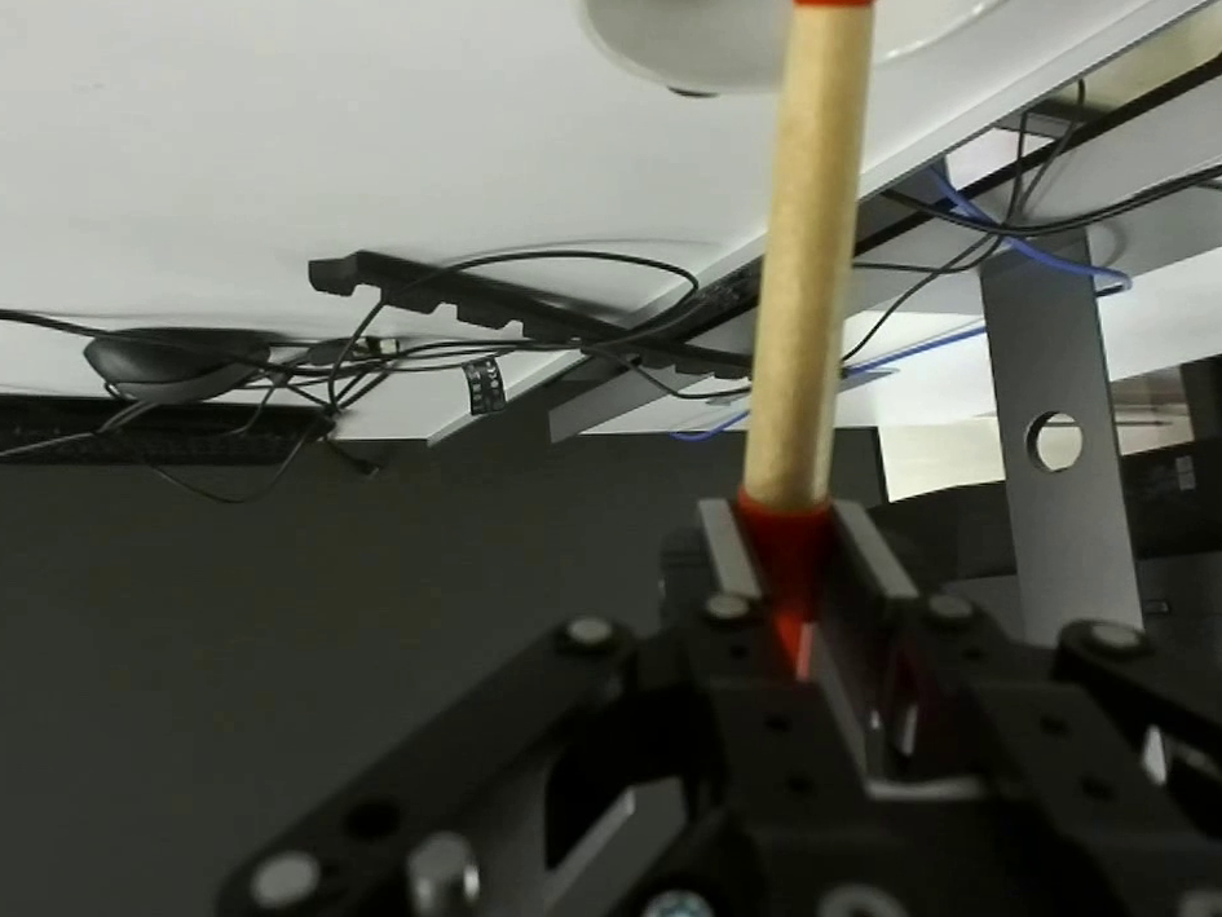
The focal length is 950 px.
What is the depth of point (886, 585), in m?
0.14
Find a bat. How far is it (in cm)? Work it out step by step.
Position in the image: (812, 272)
Edge pixels: (757, 322), (841, 331)
Span in the image = √((841 - 757)² + (331 - 322)²) = 84 px
True span ≈ 1.3 cm
Depth = focal length × true span / span in the image = 950 × 1.3 / 84 = 14.7 cm
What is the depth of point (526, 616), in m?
1.14
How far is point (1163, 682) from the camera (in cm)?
11.2
